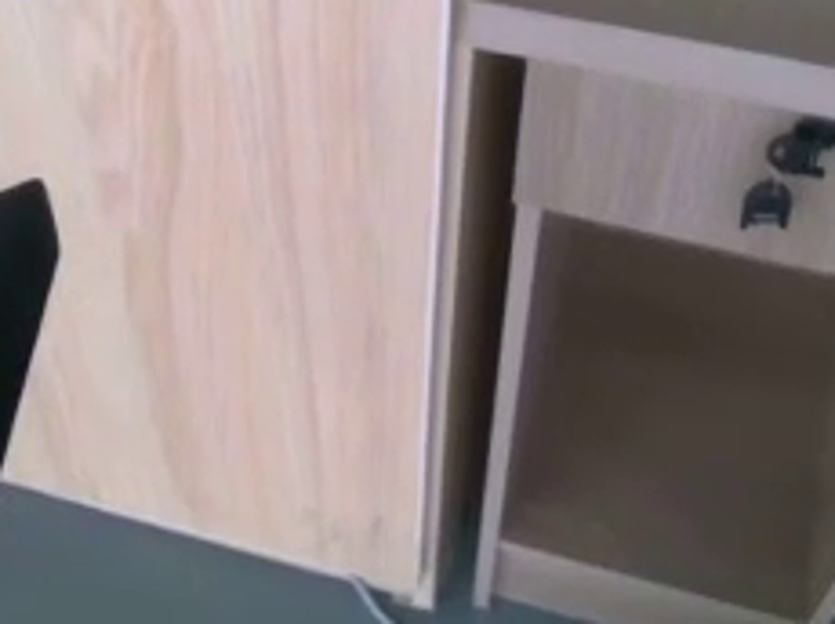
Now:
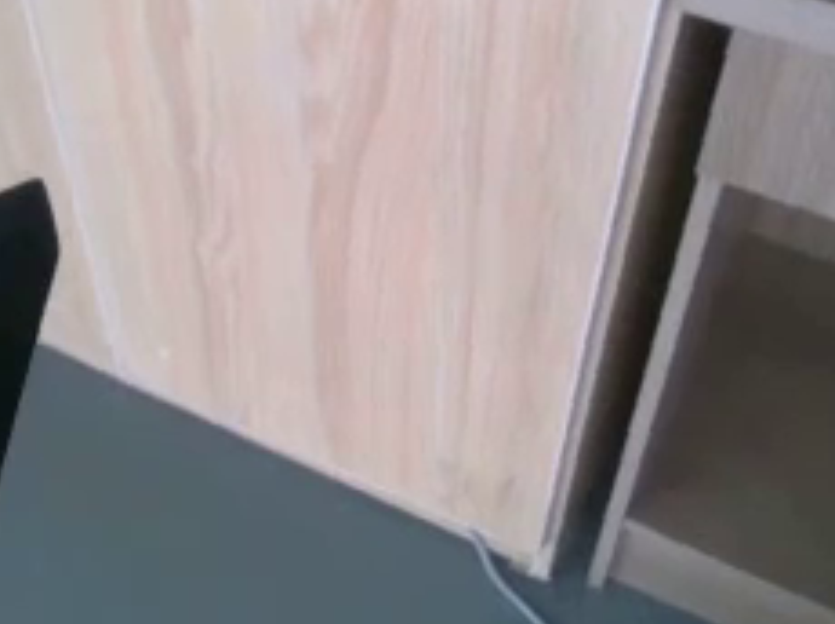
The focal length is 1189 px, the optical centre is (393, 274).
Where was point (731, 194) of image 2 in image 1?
[552, 219]
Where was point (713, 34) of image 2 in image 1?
[507, 66]
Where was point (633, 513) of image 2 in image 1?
[506, 533]
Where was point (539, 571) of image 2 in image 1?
[422, 601]
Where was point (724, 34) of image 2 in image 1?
[518, 66]
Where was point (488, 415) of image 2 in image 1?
[343, 462]
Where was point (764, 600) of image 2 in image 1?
[645, 597]
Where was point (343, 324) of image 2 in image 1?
[179, 391]
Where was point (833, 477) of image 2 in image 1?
[696, 462]
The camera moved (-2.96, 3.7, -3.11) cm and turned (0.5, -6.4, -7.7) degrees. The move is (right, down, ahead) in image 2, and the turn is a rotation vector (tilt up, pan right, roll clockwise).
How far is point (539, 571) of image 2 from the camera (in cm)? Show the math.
Same point in image 1: (422, 601)
Lens distortion: small
Corrected for the turn = (422, 601) rotated by (-0.5, 6.4, 7.7) degrees = (510, 624)
Shift in y = 624 − 571 = 53 px
Pixels from centre = 624 − 274 = 350 px
Depth = (focal length × move down − pixels from centre × move ahead) / shift = (1189 × 3.7 − 350 × (-3.11)) / 53 = (4399.3 − (-1088.5)) / 53 = 5487.8 / 53 = 103.5 cm
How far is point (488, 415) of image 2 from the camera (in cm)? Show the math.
Same point in image 1: (343, 462)
Lens distortion: small
Corrected for the turn = (343, 462) rotated by (-0.5, 6.4, 7.7) degrees = (450, 473)
Shift in y = 473 − 415 = 58 px
Pixels from centre = 473 − 274 = 199 px
Depth = (focal length × move down − pixels from centre × move ahead) / shift = (1189 × 3.7 − 199 × (-3.11)) / 58 = (4399.3 − (-618.89)) / 58 = 5018.19 / 58 = 86.5 cm
